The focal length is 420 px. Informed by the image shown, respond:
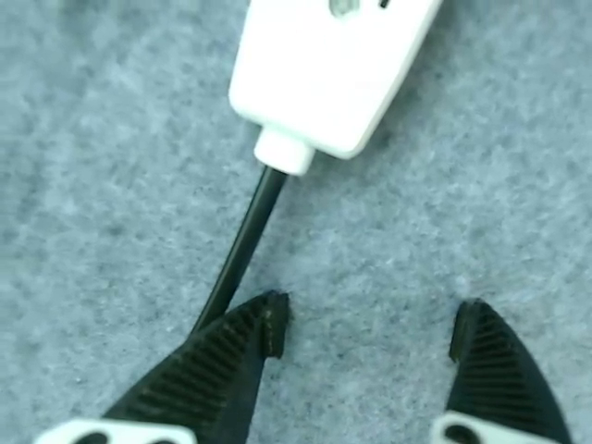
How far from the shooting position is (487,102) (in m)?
0.125

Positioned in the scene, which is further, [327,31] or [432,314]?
[432,314]

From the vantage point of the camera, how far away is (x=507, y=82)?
0.123m

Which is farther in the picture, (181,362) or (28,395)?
(28,395)

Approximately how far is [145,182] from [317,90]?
0.071 metres

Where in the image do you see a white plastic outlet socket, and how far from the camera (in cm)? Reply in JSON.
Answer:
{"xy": [324, 75], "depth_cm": 10.0}

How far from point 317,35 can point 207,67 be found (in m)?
0.044

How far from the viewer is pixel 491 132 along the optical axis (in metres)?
0.128

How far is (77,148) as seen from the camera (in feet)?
0.449

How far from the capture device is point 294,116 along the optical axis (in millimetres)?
104

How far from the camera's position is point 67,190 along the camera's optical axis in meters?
0.142

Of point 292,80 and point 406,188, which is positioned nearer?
point 292,80

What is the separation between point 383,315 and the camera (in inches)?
5.90

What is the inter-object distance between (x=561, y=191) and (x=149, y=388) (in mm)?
129

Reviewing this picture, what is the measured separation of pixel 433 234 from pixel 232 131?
0.074 m

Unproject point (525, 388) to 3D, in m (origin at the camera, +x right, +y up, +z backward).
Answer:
(0.046, -0.035, -0.088)

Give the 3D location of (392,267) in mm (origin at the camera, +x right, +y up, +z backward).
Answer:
(29, -16, -144)

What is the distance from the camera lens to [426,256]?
142 mm
